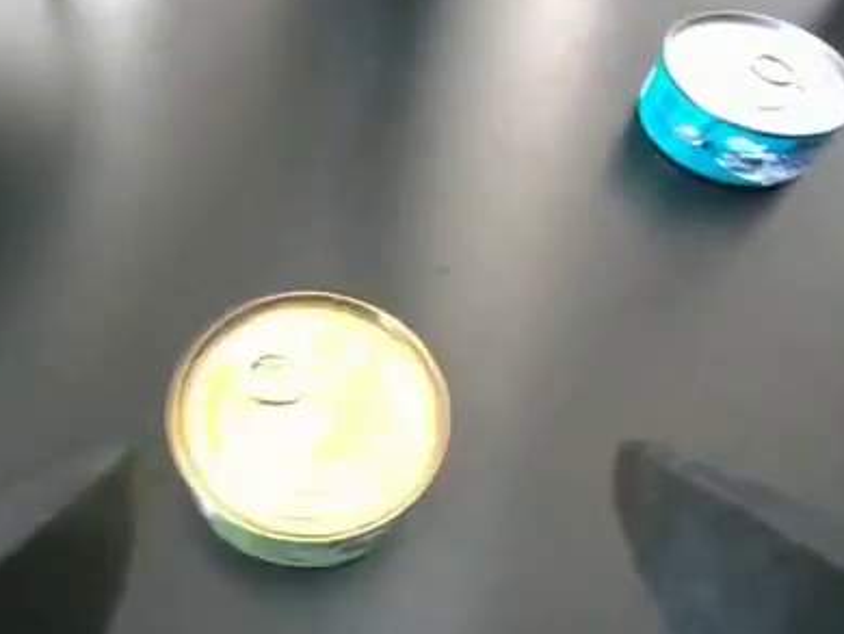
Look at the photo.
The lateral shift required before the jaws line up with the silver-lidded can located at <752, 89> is 18 centimetres right.
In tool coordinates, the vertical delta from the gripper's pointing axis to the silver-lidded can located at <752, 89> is 6 centimetres up.
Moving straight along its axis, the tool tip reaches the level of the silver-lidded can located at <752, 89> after 23 centimetres.
